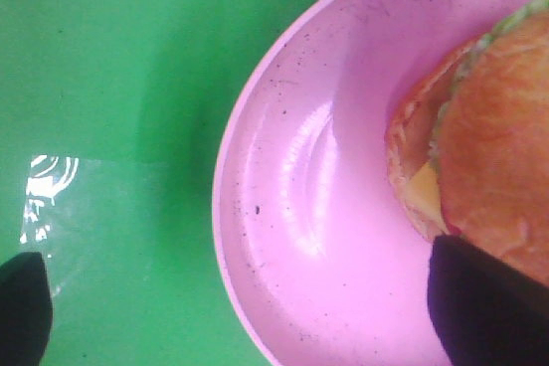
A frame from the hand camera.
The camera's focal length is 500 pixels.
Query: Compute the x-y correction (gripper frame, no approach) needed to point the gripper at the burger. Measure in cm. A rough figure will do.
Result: Move 7 centimetres right and 2 centimetres up.
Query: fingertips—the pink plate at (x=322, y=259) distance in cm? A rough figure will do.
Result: The pink plate is 12 centimetres away.
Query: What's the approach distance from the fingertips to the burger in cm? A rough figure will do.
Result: 6 centimetres ahead.
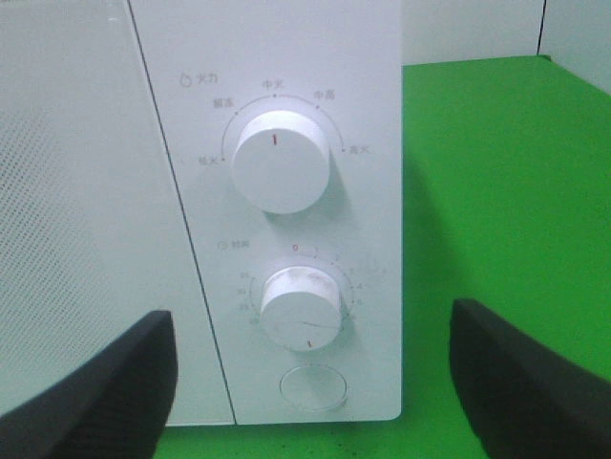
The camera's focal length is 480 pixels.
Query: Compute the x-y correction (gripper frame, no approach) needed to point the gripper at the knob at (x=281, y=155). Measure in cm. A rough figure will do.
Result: Move 1 centimetre left and 4 centimetres up.
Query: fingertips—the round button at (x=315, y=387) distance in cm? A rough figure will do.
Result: The round button at (x=315, y=387) is 15 centimetres away.
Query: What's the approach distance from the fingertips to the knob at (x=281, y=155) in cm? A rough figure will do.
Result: 7 centimetres ahead.
